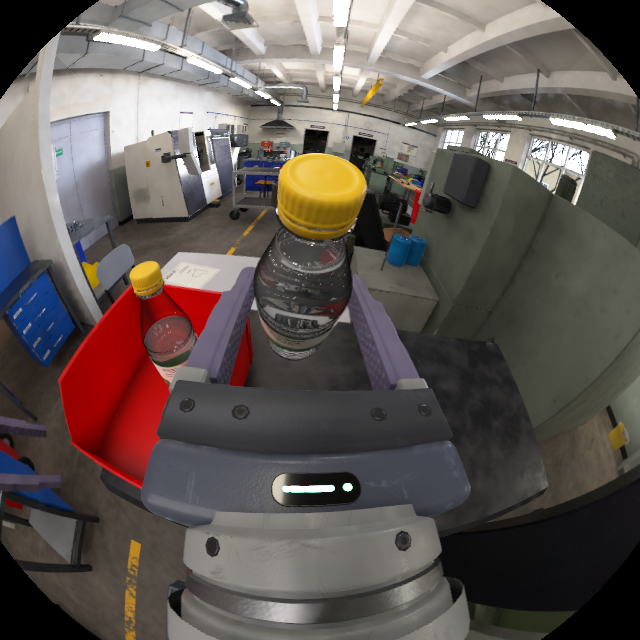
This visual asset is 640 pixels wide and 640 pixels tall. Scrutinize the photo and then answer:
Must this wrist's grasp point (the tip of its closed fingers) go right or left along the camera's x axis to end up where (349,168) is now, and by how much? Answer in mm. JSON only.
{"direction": "right", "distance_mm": 24}

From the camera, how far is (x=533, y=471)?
248mm

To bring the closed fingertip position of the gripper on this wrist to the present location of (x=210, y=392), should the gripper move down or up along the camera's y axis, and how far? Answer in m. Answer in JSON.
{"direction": "down", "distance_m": 0.048}

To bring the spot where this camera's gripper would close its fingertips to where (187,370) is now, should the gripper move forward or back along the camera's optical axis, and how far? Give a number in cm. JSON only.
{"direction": "back", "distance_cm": 9.4}

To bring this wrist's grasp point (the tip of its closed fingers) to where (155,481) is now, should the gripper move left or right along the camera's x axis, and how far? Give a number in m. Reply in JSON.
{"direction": "left", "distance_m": 0.023}

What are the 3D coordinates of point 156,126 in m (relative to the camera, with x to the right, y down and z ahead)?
(-3.817, -4.517, 3.149)

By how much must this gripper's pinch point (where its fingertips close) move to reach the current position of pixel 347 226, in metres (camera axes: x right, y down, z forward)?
(0.023, -0.006, -0.084)

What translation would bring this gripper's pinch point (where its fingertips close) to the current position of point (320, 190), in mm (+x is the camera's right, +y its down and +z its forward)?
(13, -13, -99)

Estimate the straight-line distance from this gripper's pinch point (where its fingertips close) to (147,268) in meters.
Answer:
0.14

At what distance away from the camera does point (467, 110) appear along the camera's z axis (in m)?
4.99

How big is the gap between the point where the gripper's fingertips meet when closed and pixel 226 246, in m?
3.20

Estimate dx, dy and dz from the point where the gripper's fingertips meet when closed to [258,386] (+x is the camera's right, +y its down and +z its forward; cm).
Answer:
(-8.3, 13.1, 18.0)

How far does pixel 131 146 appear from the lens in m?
2.34

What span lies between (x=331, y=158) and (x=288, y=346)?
5.49 inches

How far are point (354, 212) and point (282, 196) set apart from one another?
25 mm

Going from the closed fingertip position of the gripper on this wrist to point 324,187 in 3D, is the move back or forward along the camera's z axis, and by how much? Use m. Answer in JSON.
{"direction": "back", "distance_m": 0.099}

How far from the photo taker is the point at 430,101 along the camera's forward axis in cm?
535.7

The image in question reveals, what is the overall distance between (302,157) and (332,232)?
1.22 inches

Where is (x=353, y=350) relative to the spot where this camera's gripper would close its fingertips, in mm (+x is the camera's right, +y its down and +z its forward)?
(75, 84, 262)

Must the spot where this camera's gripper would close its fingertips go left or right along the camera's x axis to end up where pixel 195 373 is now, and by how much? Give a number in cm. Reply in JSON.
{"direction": "left", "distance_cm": 3.0}
